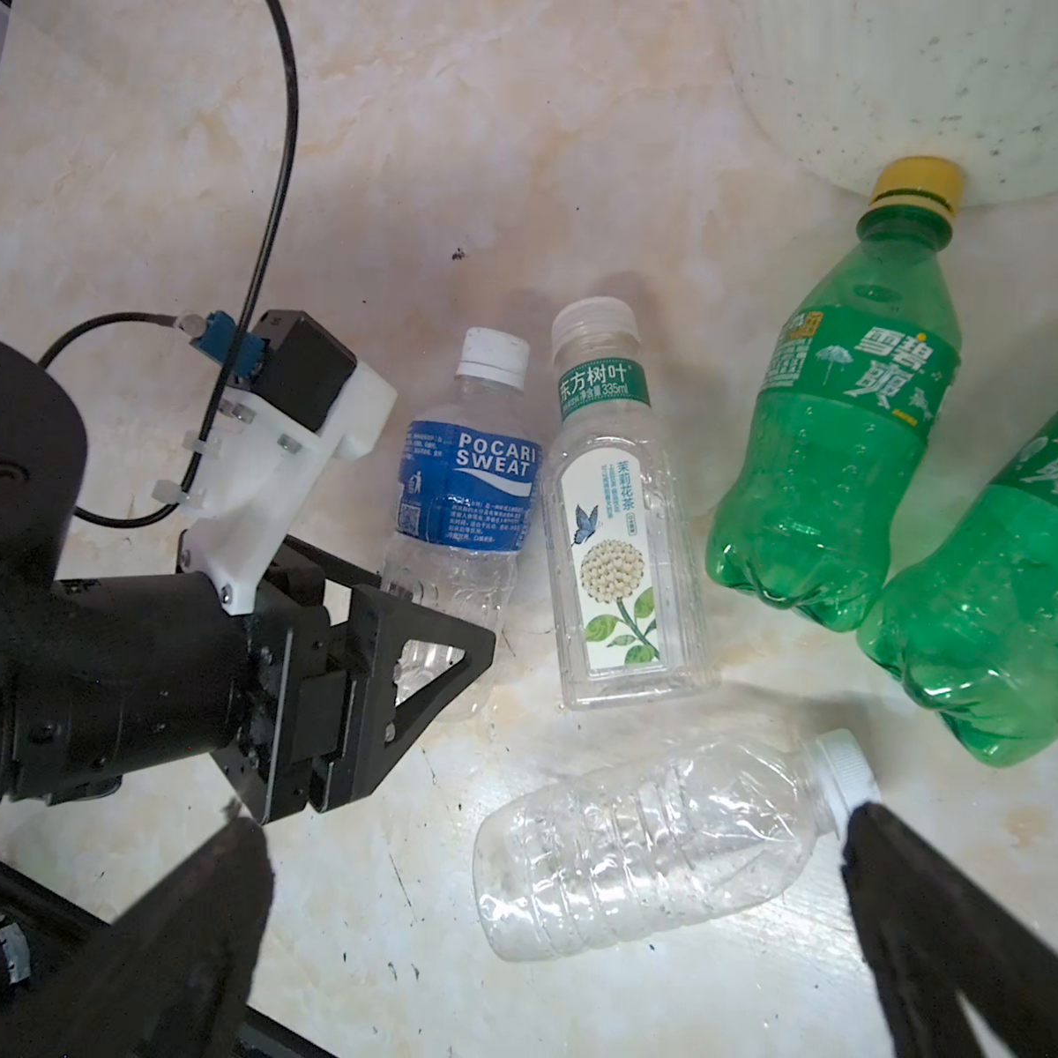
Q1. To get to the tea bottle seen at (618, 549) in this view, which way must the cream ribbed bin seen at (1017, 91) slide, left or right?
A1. Left.

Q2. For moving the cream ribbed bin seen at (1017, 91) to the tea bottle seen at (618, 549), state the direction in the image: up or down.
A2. Down.

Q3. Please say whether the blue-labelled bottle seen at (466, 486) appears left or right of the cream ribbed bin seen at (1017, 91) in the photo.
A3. Left.

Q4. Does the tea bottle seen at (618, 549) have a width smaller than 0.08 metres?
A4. Yes.

